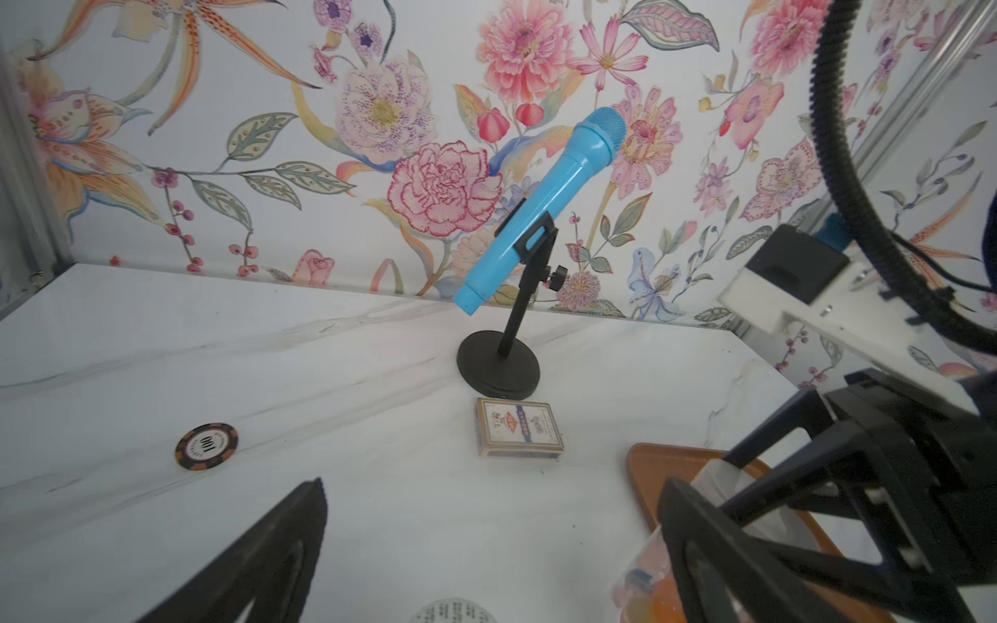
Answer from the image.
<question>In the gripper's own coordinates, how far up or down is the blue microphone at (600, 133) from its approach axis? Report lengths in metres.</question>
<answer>up 0.074</answer>
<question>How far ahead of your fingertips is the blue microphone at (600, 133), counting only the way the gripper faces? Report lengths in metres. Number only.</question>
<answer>0.299</answer>
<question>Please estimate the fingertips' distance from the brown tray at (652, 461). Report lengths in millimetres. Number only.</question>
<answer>382</answer>
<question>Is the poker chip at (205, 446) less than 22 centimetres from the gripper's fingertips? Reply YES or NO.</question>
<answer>NO.</answer>
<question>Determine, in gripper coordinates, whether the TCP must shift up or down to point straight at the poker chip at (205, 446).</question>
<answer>down</answer>
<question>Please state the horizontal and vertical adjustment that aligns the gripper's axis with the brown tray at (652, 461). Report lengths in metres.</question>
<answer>right 0.185, then down 0.249</answer>
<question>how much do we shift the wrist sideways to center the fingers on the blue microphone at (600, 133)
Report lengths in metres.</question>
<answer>right 0.100</answer>
